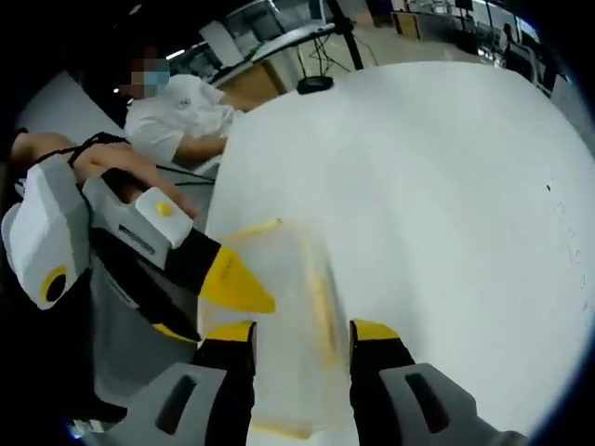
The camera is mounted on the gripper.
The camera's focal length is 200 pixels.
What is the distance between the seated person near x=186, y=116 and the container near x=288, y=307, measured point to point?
79 centimetres

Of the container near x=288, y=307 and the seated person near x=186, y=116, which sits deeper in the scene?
The seated person

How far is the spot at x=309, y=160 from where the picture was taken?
29 centimetres

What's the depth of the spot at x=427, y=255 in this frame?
17 centimetres

